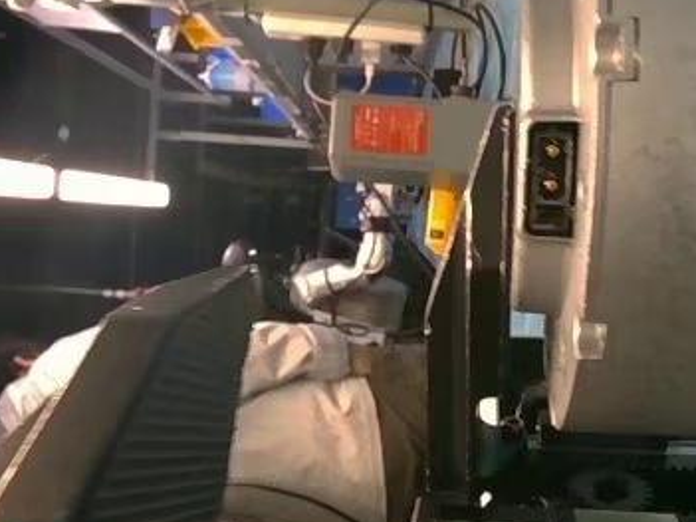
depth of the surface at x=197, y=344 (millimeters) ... 83
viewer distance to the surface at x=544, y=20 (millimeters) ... 89
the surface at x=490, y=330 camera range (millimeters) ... 131
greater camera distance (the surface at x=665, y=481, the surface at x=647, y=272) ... surface at x=665, y=481
